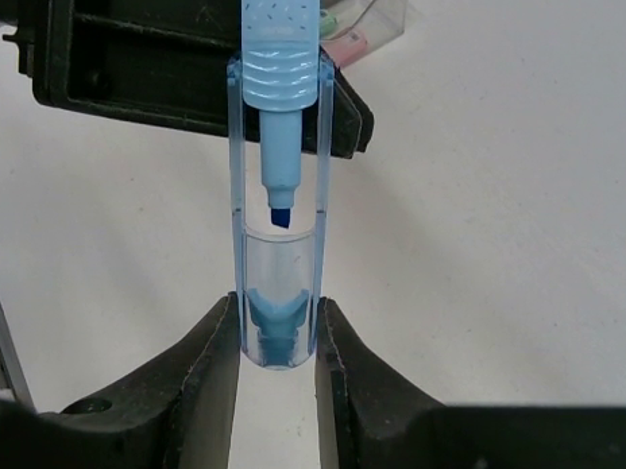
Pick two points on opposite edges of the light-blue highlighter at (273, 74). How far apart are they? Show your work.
True size ≈ 1.7 cm
Opposite edges: (243, 74), (317, 74)
Size in pixels = 317 − 243 = 74 px
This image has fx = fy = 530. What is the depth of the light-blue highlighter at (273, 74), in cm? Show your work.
Depth = focal length × true size ÷ size in pixels = 530 × 1.7 ÷ 74 = 12.2 cm
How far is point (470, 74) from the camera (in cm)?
47.7
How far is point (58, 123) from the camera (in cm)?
50.9
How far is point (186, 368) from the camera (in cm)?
9.4
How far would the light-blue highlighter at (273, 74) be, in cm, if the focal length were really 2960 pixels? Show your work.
Depth = focal length × true size ÷ size in pixels = 2960 × 1.7 ÷ 74 = 68.0 cm
